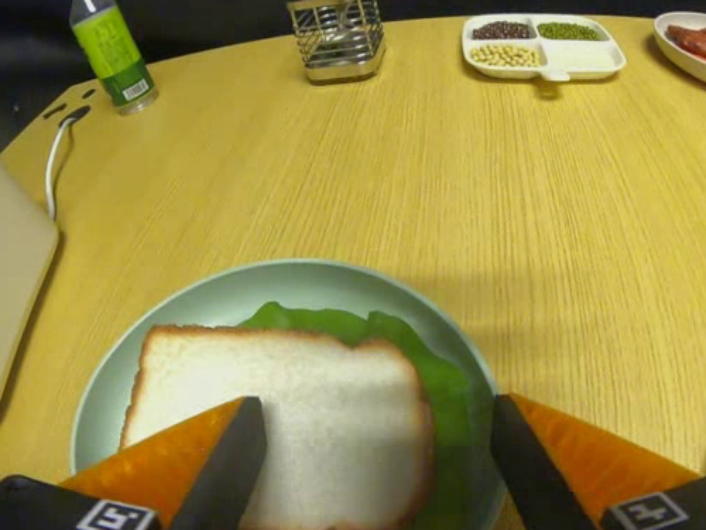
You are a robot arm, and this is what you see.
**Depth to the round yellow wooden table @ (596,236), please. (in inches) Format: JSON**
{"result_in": 9.6}

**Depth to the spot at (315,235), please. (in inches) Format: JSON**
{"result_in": 11.6}

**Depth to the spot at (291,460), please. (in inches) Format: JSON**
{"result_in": 6.5}

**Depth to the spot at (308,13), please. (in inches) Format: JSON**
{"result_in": 14.7}

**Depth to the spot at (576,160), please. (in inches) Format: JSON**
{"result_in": 11.4}

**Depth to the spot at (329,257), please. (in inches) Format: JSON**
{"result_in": 11.0}

